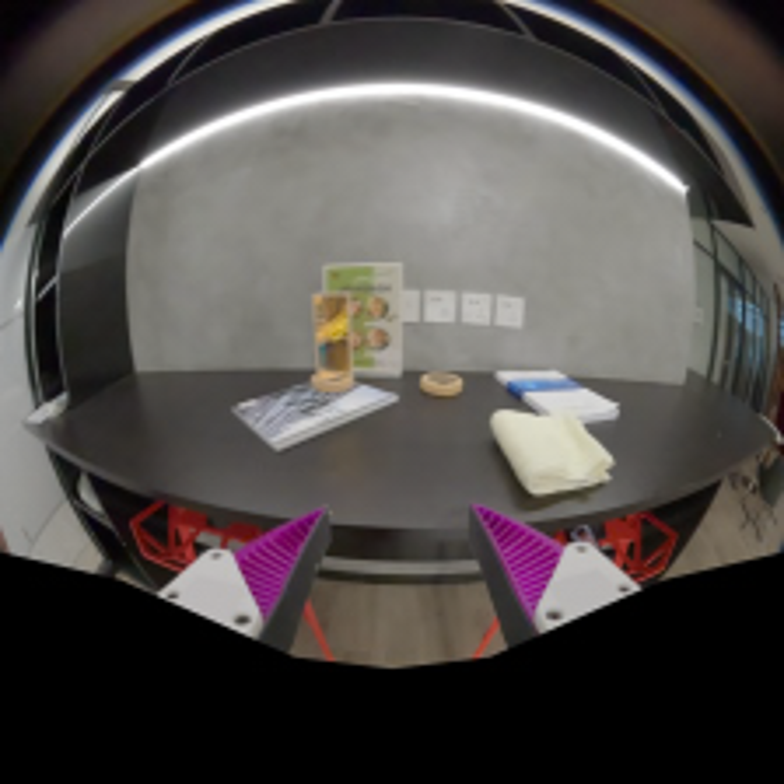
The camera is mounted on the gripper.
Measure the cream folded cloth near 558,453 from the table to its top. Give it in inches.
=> 2.0 inches.
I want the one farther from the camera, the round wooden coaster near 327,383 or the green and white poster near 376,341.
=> The green and white poster.
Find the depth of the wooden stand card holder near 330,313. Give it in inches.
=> 26.2 inches.
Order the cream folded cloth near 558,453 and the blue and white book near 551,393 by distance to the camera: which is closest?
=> The cream folded cloth.
